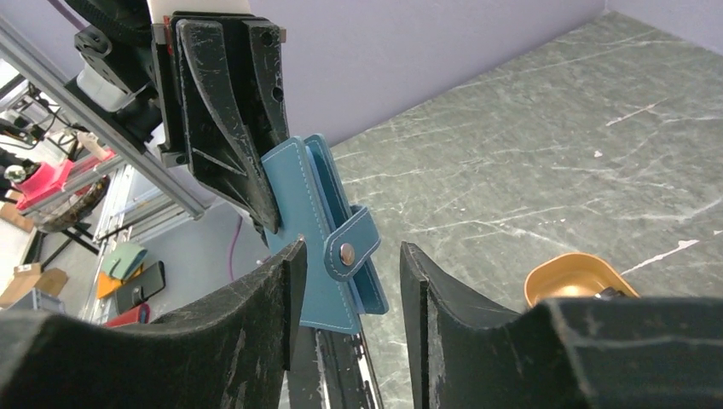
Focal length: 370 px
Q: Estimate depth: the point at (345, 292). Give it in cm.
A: 18.8 centimetres
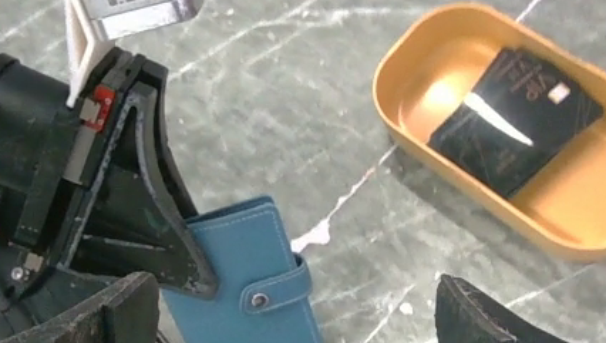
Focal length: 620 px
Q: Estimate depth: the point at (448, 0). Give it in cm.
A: 46.6 centimetres
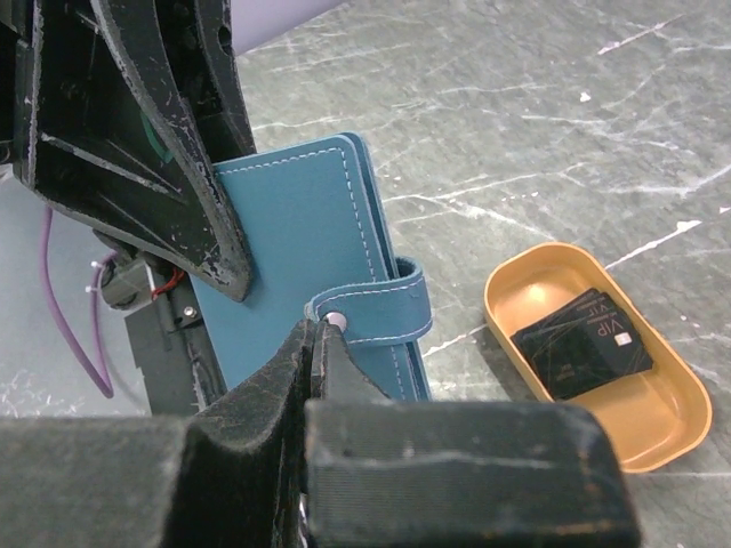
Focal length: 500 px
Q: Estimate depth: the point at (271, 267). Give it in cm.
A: 15.6 centimetres
